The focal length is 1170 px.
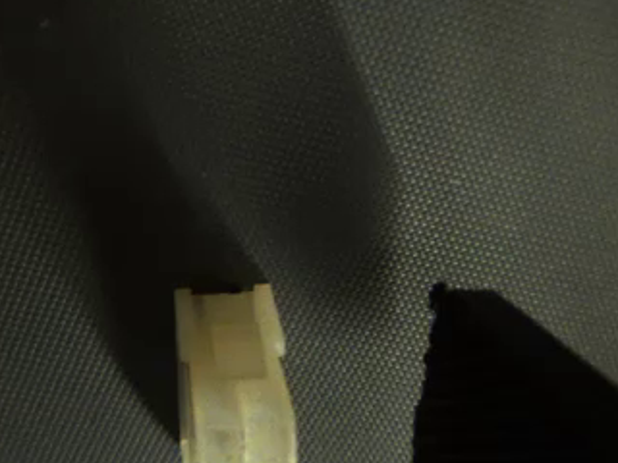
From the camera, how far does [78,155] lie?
0.459 feet

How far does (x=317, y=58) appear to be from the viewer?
0.140 meters

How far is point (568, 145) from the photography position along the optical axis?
0.152 m

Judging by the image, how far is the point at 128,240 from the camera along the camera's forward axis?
0.480 feet

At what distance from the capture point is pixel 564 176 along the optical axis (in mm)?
154

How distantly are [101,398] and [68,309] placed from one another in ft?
0.047

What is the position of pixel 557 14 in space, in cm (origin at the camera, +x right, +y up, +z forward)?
(2.9, 2.6, 14.4)

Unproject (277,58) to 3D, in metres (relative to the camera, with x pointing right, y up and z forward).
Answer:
(-0.004, 0.021, 0.139)

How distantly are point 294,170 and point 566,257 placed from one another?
0.129ft

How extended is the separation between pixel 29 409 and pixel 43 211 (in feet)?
0.096

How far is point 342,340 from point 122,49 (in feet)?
0.165

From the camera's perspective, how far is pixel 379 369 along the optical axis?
158 millimetres

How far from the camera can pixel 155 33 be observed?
0.444 ft

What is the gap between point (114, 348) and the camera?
15.3 centimetres

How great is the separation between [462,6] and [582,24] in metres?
0.015

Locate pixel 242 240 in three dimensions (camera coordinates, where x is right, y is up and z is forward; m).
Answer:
(-0.008, -0.001, 0.149)

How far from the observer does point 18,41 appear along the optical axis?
0.132 m
